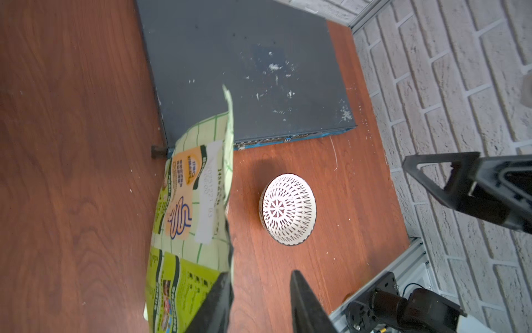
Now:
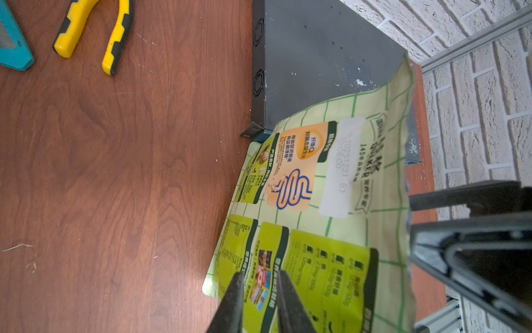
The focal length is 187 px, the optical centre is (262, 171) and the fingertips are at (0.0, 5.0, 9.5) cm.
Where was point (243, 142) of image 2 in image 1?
[157, 163]
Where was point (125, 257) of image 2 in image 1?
[48, 315]
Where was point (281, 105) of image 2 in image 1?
[182, 118]
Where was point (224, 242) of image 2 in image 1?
[147, 272]
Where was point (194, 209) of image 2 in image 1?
[116, 245]
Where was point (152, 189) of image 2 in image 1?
[62, 242]
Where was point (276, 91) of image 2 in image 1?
[173, 105]
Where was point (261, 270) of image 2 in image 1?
[166, 299]
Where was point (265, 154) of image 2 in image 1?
[165, 180]
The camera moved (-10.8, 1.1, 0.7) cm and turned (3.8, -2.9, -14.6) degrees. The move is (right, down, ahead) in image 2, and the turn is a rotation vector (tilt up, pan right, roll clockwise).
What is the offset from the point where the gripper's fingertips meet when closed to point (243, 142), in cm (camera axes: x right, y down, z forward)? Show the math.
Same point in image 1: (157, 163)
Lens distortion: small
Without the rotation = (157, 163) rotated by (-3.8, 2.9, 14.6) degrees = (173, 151)
Shift in x = 173 - 243 = -70 px
Pixels from centre = 173 - 262 = -89 px
Depth = (focal length * move right - pixels from centre * move ahead) / shift = (187 * (-10.8) - (-89) * 0.7) / (-70) = (-2019.6 - (-62.3)) / (-70) = -1957.3 / (-70) = 28.0 cm
Right of the camera: about -2.8 cm
Down from the camera: about -4.0 cm
From the fingertips = (right, down, depth) - fingertips = (-2.8, -4.0, 28.0) - (0.0, 5.0, 9.5) = (-2.8, -9.0, 18.5) cm
Is that point where the fingertips would close? no
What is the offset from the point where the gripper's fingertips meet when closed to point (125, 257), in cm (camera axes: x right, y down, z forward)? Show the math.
Same point in image 1: (48, 315)
Lens distortion: small
Without the rotation = (48, 315) rotated by (-3.8, 2.9, 14.6) degrees = (31, 268)
Shift in x = 31 - 125 = -94 px
Pixels from centre = 31 - 262 = -231 px
Depth = (focal length * move right - pixels from centre * move ahead) / shift = (187 * (-10.8) - (-231) * 0.7) / (-94) = (-2019.6 - (-161.7)) / (-94) = -1857.9 / (-94) = 19.8 cm
Right of the camera: about -14.5 cm
Down from the camera: about 8.6 cm
From the fingertips = (right, down, depth) - fingertips = (-14.5, 8.6, 19.8) - (0.0, 5.0, 9.5) = (-14.5, 3.6, 10.3) cm
Is that point where the fingertips would close? no
